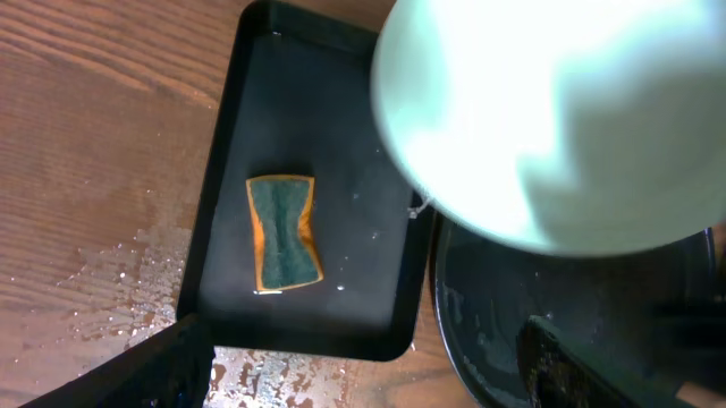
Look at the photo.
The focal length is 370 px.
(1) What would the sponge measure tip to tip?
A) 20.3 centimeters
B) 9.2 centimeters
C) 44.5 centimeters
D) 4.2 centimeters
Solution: B
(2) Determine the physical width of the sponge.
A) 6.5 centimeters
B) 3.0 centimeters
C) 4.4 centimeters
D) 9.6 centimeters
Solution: C
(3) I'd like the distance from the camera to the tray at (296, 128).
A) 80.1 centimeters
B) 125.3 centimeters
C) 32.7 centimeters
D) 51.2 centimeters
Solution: C
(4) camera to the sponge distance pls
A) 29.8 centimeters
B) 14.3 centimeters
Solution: A
